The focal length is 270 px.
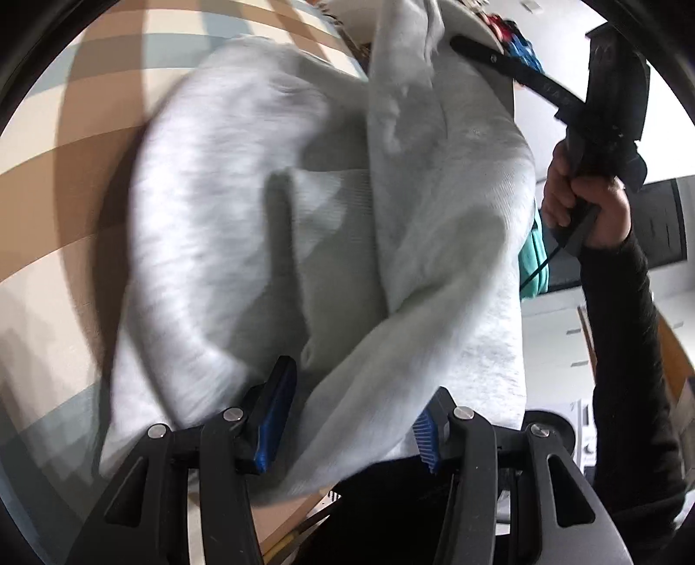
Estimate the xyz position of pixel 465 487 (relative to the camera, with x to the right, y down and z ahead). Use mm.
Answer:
(27, 43, 46)

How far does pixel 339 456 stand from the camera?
7.1cm

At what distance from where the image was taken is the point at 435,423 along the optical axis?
0.228 ft

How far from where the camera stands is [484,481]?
4.6 centimetres

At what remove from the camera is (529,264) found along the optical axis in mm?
465

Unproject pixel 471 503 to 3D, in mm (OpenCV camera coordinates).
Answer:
(27, 44, 41)

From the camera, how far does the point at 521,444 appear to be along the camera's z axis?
0.197 feet

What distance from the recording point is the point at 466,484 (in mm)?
46

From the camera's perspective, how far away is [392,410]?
2.80 inches

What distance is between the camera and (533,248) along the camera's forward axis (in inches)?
17.99

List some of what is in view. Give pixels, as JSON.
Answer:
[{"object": "grey sweatshirt", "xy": [269, 243]}, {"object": "ribbed hem", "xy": [330, 226]}]
